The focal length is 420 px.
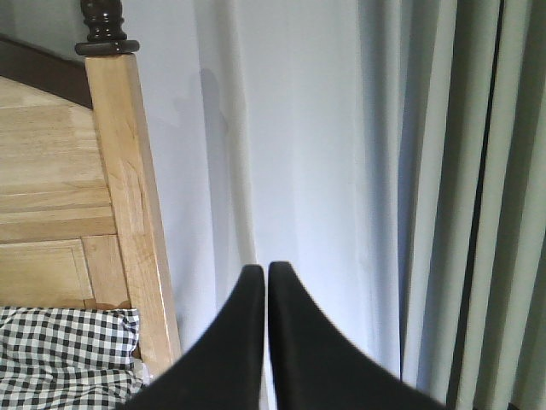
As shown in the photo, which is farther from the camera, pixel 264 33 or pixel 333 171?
pixel 333 171

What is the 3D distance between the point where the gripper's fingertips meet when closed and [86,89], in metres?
0.63

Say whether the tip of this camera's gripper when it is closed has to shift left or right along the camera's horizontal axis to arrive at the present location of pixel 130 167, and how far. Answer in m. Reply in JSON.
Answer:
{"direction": "left", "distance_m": 0.218}

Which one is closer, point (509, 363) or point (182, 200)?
point (182, 200)

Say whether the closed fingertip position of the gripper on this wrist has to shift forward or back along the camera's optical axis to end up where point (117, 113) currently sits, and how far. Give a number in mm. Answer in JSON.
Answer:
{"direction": "forward", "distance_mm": 535}

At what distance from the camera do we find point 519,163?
3.032ft

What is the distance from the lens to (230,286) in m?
0.99

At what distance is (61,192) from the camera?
71.4cm

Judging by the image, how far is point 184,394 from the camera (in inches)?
2.43

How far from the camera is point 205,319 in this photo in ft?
3.31

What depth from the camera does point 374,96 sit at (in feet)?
2.78

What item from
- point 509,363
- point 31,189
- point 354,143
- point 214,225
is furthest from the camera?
point 509,363

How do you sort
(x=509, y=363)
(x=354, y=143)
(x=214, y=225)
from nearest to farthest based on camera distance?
(x=354, y=143) → (x=214, y=225) → (x=509, y=363)

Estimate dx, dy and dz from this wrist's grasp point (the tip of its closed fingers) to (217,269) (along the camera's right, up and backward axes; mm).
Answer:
(-107, -162, -854)

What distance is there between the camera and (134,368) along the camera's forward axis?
724 mm

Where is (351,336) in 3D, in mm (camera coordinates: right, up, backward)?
(216, -371, -1053)

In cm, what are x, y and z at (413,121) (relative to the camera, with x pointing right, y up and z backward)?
(30.8, 13.3, -88.0)

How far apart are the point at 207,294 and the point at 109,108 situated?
20.06 inches

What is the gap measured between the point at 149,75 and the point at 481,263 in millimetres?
814

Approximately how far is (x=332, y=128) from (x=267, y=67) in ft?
0.54

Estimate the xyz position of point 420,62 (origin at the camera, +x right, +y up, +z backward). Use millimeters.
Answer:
(307, 244, -841)

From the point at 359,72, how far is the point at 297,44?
0.12 m

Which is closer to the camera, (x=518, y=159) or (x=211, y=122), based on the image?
(x=211, y=122)

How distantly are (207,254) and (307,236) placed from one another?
23.0 centimetres

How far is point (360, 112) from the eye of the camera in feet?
2.56

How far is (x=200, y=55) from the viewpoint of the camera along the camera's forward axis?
0.77 metres

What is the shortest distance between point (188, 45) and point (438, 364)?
933 millimetres
